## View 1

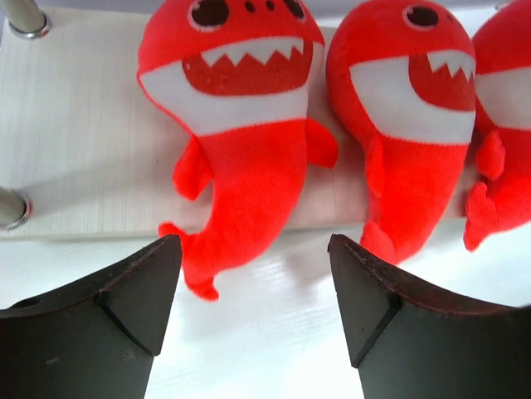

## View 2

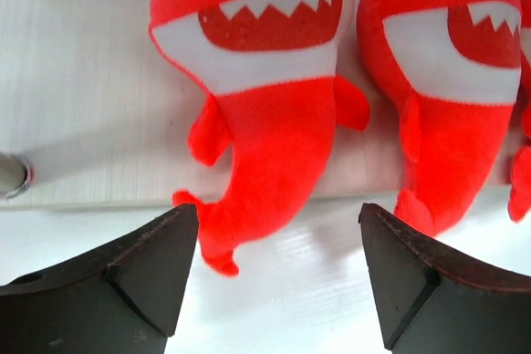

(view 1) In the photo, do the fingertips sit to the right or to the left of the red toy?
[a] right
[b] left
b
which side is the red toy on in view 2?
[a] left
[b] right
b
